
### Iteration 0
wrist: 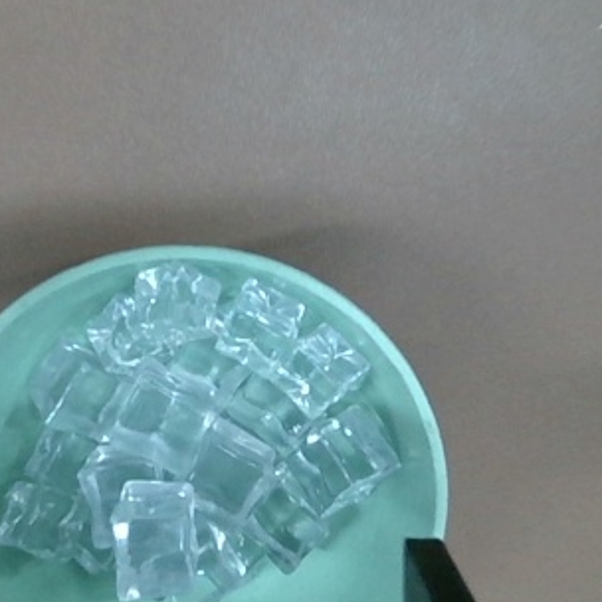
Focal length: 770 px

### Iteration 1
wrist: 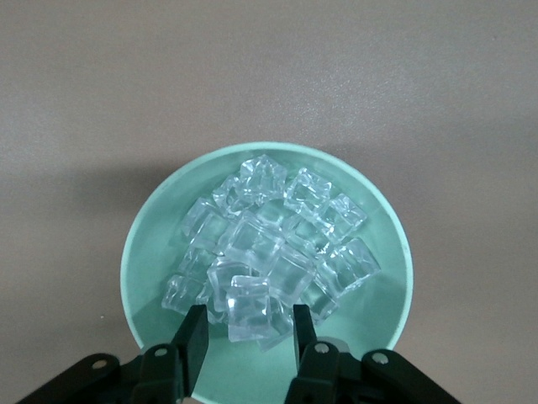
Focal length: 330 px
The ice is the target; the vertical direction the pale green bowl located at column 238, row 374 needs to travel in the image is up.
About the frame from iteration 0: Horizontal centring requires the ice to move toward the right.
